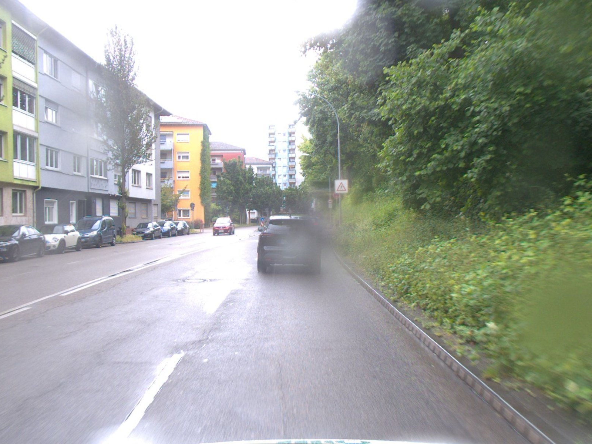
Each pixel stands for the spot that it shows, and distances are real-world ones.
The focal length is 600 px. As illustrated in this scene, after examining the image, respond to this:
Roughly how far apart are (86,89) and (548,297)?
1776 inches

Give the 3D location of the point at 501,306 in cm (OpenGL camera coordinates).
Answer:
(209, -82, -608)

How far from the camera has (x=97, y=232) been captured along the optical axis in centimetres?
3465

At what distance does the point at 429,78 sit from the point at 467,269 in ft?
16.5

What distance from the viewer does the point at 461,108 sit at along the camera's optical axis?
10969 mm

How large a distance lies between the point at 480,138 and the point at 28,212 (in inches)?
1266

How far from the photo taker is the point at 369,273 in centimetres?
1549

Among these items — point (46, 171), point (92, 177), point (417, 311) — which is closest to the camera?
point (417, 311)

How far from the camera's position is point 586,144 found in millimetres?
10395

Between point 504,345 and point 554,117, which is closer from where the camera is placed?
point 504,345

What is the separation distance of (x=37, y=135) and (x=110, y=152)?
269 inches

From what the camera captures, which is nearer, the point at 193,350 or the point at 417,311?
the point at 193,350

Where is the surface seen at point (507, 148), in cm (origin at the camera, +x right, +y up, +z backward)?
(370, 123, -1044)

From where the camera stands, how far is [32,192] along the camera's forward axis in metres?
36.4

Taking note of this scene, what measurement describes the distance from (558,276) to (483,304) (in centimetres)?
124

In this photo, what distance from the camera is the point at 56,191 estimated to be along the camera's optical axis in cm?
4019

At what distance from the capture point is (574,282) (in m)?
5.13

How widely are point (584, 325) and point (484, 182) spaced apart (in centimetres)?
725

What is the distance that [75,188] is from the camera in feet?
141

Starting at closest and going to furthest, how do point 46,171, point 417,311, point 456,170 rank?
point 417,311 < point 456,170 < point 46,171

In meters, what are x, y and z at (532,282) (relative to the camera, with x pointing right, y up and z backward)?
(2.37, -0.58, -6.01)

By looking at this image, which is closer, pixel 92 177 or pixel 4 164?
pixel 4 164

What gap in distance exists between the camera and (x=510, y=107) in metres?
9.16
